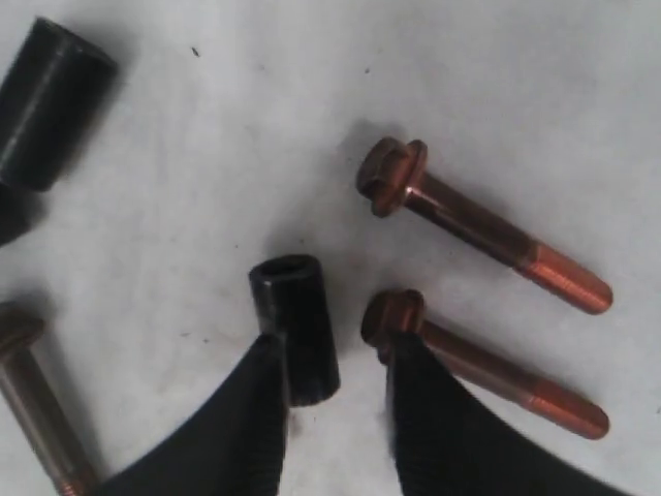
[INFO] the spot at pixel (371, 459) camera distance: 14 cm
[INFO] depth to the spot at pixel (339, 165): 13 cm
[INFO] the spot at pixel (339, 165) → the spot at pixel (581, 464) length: 11 cm
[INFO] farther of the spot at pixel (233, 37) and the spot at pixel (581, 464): The spot at pixel (581, 464)
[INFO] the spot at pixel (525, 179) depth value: 13 cm
